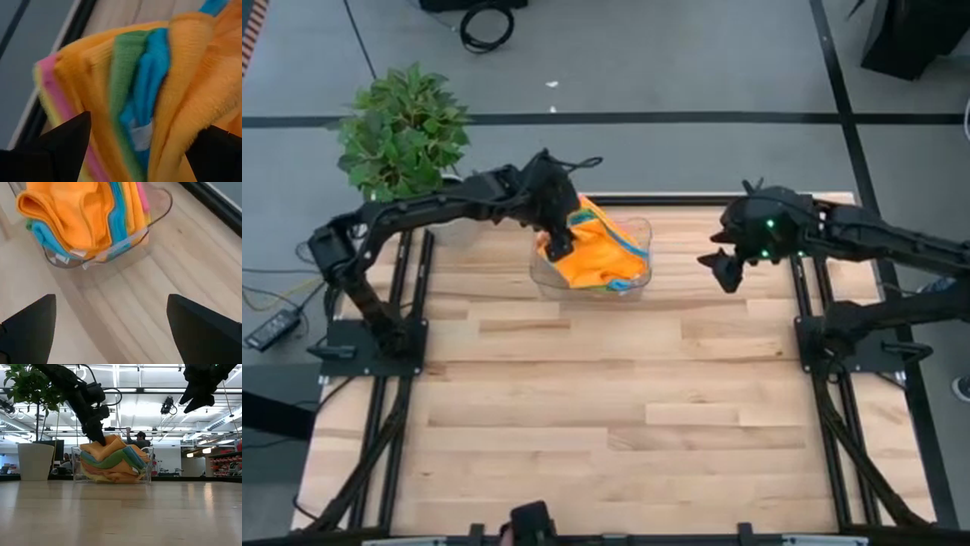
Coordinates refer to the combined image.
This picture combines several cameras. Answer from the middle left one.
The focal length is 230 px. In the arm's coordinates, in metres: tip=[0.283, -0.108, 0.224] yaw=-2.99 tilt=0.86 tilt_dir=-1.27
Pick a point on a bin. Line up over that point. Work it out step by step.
Bin: pixel (160, 203)
Going straight down, the gripper lands at: (129, 358)
Offset right in the image ≈ 0.072 m
Offset up in the image ≈ 0.257 m
Image right, in the arm's axes = (cos(yaw), sin(yaw)) = (cos(-2.99), sin(-2.99)) = (-0.989, -0.151)
Image up, in the arm's axes = (-sin(yaw), cos(yaw)) = (0.151, -0.989)
Move = offset right × image right + offset up × image up = 0.072 × (-0.989, -0.151) + 0.257 × (0.151, -0.989) = (-0.032, -0.265) m
Goal = tip + move = (0.283, -0.108) + (-0.032, -0.265) = (0.251, -0.373) m
Length of the move = √((-0.032)² + (-0.265)²) = 0.267 m
Already lined up (within 0.02 m)? 0.267 ≥ 0.02, so no
